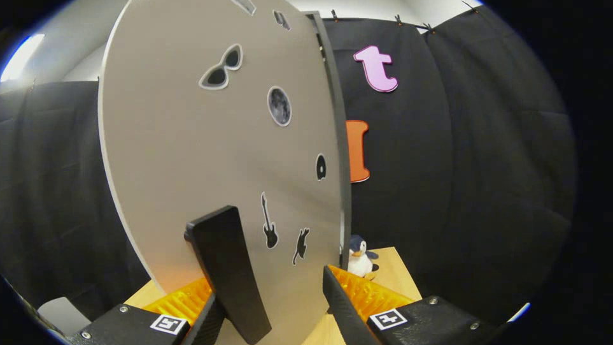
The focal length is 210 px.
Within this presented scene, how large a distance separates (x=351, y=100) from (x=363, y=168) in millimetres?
308

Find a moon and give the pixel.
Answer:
(280, 105)

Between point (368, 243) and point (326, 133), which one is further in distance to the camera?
point (368, 243)

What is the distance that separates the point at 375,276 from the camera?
657 millimetres

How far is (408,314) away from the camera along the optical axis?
66 mm

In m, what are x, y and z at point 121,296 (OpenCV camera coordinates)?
(-1.023, 0.819, 0.605)

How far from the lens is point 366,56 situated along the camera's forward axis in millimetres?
717

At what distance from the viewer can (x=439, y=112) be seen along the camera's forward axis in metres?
0.736

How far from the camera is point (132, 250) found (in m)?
0.785

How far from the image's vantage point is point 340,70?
29.00 inches

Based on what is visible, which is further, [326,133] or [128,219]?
[326,133]

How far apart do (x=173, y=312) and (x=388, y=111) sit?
2.895 feet

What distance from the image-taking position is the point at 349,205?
376mm

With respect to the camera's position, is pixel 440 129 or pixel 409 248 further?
pixel 409 248

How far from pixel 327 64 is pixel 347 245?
39.5cm

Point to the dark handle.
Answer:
(230, 271)

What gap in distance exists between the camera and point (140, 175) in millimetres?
77

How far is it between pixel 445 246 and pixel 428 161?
0.517 m

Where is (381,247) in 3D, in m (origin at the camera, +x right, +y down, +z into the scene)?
(0.367, 0.390, 0.883)

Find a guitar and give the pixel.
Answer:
(269, 226)

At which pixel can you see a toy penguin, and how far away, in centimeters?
[362, 257], 66.4 centimeters

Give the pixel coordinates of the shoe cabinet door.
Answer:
[190, 157]
